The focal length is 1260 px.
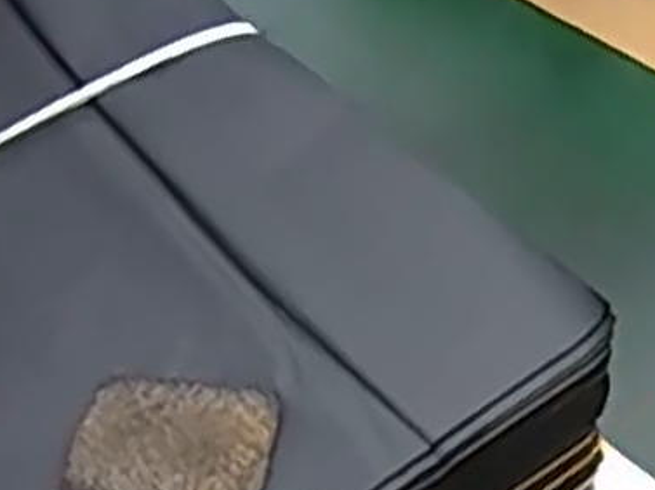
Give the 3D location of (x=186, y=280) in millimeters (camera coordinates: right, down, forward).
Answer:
(-55, 14, 501)

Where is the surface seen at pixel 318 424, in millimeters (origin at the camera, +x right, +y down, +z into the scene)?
(-3, 65, 458)

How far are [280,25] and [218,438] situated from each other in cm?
53.8

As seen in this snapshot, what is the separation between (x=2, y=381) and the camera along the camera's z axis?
0.48 meters

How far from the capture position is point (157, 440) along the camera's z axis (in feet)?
1.46

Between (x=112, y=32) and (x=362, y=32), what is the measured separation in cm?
33.1

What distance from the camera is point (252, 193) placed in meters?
0.58

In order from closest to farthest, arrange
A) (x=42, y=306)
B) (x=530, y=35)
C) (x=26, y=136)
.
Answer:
(x=42, y=306), (x=26, y=136), (x=530, y=35)

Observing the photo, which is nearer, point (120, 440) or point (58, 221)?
point (120, 440)

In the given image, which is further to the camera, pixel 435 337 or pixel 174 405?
pixel 435 337

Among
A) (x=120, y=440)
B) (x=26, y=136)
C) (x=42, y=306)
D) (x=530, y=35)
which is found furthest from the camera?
(x=530, y=35)

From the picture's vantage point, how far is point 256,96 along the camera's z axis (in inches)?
23.18

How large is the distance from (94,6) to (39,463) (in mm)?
270

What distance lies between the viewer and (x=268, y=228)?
1.916 feet

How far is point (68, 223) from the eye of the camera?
1.734ft

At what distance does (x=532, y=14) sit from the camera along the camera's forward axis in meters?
0.89

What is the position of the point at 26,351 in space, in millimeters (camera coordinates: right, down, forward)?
(-115, 41, 490)

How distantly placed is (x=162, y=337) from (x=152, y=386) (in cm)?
3.0

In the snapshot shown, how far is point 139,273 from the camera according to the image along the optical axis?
19.95 inches

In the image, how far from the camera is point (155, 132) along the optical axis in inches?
22.94

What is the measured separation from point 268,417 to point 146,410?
44mm

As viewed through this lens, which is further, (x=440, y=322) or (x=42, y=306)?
(x=440, y=322)
